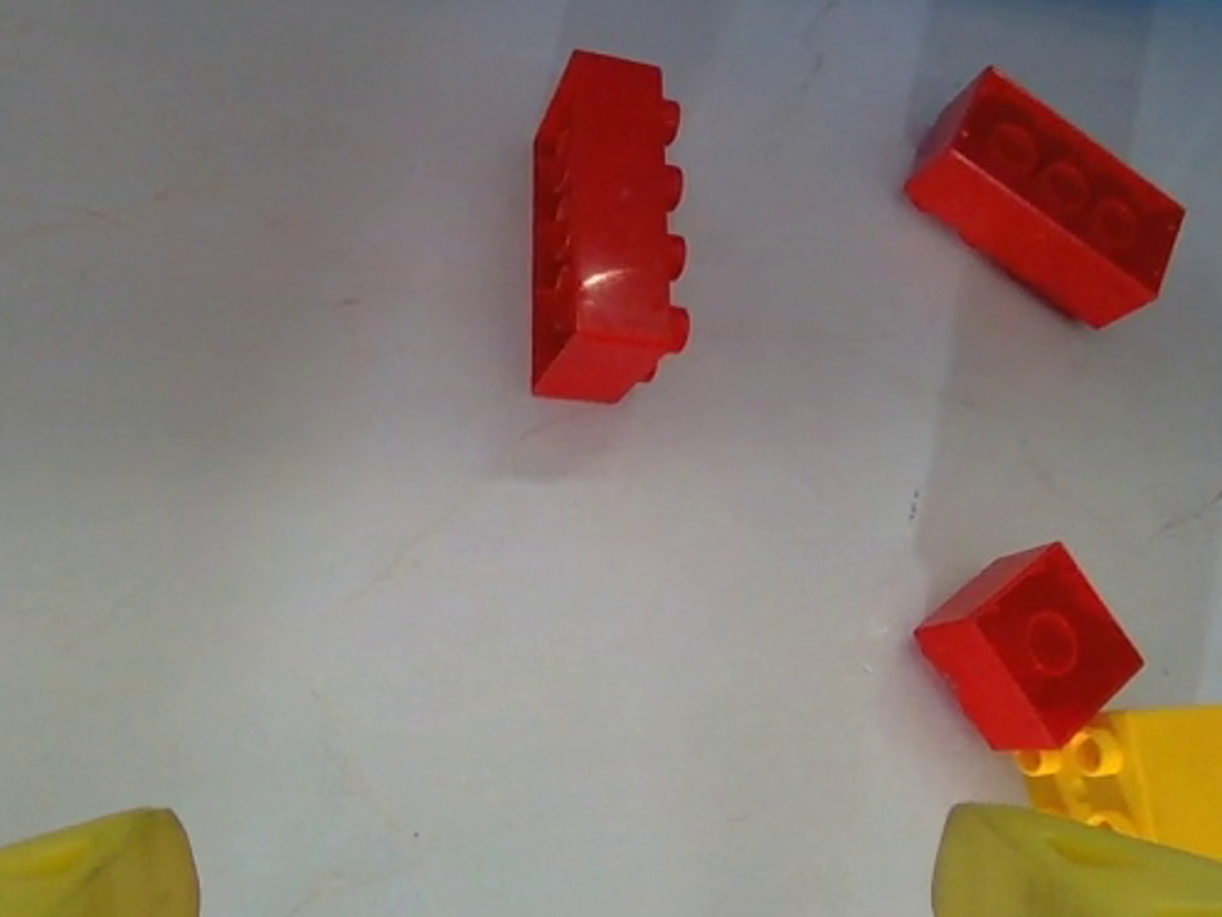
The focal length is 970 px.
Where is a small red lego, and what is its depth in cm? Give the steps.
Position in the image: (1026, 644)
Endpoints: (960, 702), (1099, 603)
Apparent span = √((1099 - 960)² + (702 - 603)²) = 171 px
Physical span ≈ 3.5 cm
Depth = focal length · physical span / apparent span = 970 · 3.5 / 171 = 19.9 cm
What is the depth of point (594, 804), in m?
0.185
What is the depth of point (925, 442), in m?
0.229
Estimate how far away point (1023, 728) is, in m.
0.194
